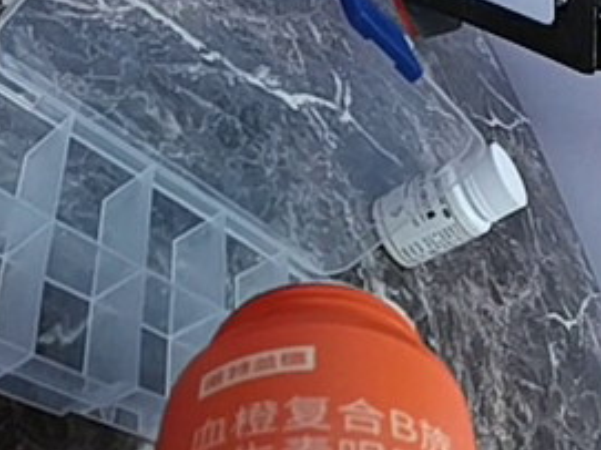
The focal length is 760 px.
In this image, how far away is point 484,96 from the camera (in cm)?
59.0

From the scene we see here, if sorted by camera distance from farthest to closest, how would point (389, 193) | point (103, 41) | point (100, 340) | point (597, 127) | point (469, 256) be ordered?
point (597, 127) > point (469, 256) > point (389, 193) > point (103, 41) > point (100, 340)

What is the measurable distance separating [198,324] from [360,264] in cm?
10.5

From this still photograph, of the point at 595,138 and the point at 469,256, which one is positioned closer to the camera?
the point at 469,256

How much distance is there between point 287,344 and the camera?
0.109 m

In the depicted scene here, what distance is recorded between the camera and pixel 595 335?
1.862 ft

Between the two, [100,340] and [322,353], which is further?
[100,340]

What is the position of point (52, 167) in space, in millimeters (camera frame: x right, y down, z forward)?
(-58, -14, 173)

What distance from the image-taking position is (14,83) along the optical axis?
173 millimetres

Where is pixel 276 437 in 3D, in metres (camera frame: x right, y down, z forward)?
(-0.003, 0.027, 0.093)

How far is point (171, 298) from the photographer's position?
0.198 meters

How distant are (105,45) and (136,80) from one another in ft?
0.048

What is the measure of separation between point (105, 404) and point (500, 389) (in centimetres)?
25.3

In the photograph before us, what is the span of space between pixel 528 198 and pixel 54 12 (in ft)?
1.425

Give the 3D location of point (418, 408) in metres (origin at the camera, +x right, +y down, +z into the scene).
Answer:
(0.016, 0.025, 0.100)

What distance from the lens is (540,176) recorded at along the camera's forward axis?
2.070ft

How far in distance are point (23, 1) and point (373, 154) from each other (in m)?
0.193

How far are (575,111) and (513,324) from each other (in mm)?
411

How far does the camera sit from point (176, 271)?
20.3 cm

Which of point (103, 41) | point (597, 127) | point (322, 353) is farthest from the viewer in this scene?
point (597, 127)

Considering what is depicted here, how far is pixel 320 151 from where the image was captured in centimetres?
30.9

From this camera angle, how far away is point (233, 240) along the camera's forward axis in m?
0.231

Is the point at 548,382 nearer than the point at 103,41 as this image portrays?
No
